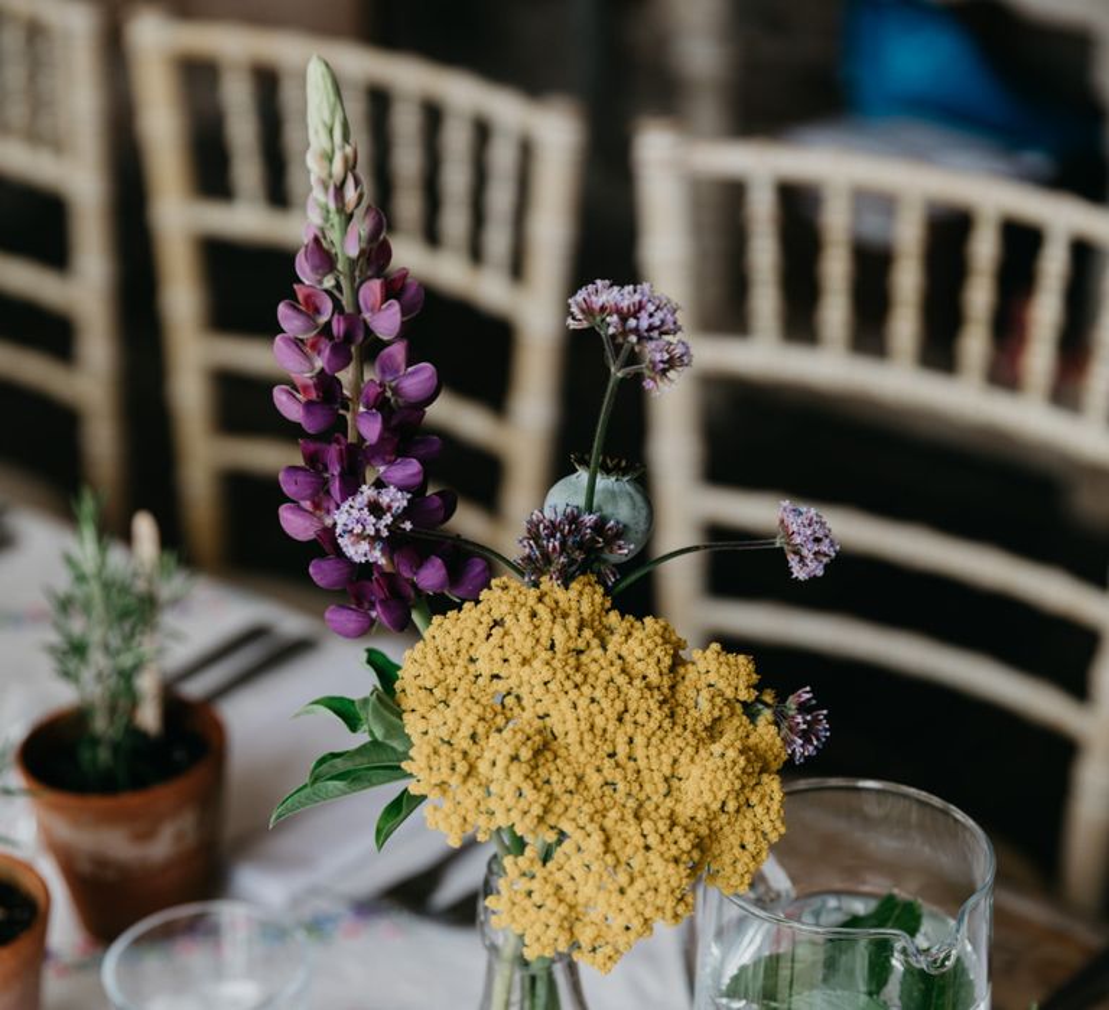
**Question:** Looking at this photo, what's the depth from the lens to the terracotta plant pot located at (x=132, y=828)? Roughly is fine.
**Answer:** 98 centimetres

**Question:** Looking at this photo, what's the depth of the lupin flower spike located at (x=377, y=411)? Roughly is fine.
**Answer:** 74 centimetres

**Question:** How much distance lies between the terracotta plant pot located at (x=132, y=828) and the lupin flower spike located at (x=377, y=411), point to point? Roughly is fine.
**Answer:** 31 centimetres

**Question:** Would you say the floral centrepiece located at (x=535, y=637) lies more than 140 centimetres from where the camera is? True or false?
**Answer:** False

